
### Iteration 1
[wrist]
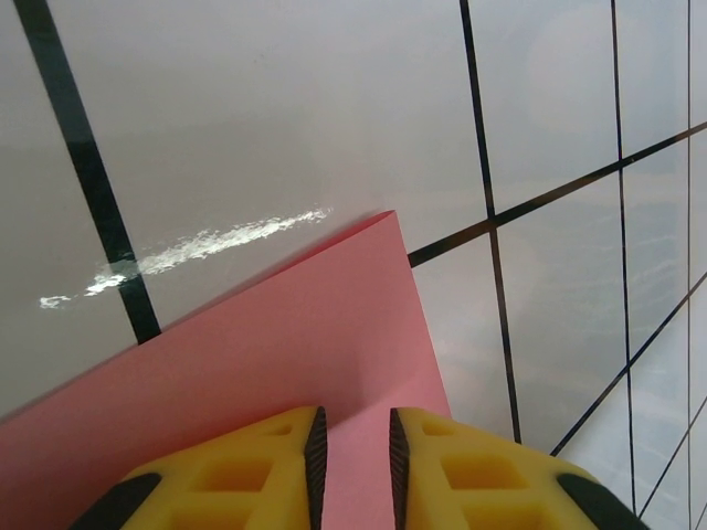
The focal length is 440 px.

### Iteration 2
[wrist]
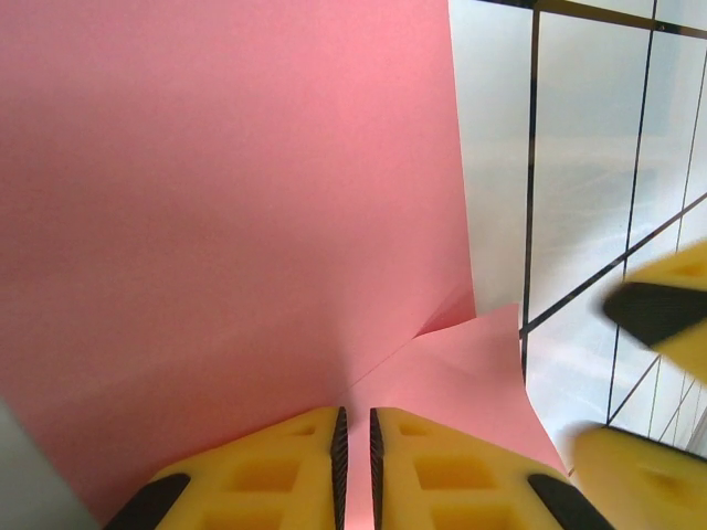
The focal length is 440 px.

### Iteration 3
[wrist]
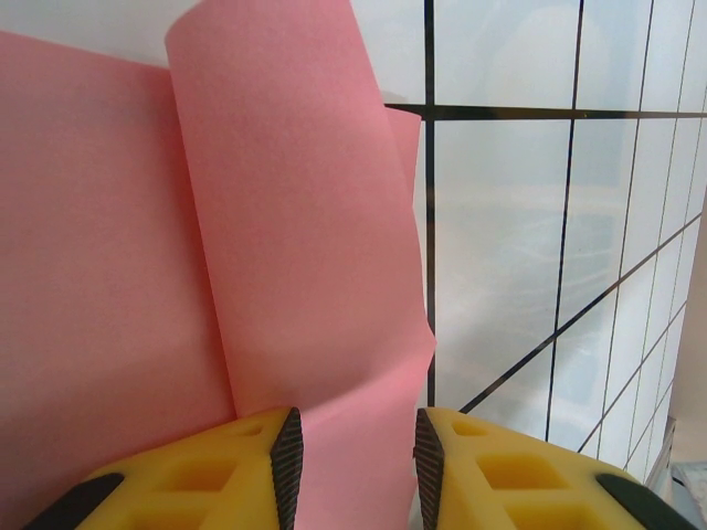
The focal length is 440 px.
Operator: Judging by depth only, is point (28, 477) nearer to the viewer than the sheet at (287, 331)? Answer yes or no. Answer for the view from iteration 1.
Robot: Yes.
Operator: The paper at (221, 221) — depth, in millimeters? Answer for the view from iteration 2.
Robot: Its depth is about 69 mm.
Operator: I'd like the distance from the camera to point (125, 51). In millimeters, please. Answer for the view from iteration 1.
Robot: 67 mm, roughly.
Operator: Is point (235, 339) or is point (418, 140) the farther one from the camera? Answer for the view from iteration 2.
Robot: Point (418, 140), I'd say.
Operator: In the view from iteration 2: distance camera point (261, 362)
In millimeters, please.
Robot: Approximately 79 mm.
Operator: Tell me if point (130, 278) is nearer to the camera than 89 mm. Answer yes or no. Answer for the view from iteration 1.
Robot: Yes.
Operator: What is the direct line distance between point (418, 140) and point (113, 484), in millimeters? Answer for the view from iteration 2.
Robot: ~85 mm
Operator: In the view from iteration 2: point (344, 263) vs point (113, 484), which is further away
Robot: Point (344, 263), it's more distant.
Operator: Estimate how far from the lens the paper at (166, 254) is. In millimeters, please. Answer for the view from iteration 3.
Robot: 72 mm from the camera.
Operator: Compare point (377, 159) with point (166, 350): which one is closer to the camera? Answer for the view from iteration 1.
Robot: That's point (166, 350).
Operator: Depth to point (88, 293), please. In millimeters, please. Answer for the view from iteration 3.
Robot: 65 mm from the camera.
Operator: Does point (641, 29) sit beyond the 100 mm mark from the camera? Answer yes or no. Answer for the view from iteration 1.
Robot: Yes.
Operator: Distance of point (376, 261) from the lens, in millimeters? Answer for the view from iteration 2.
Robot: I'd say 94 mm.
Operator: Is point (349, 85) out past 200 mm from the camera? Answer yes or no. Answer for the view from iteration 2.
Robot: No.
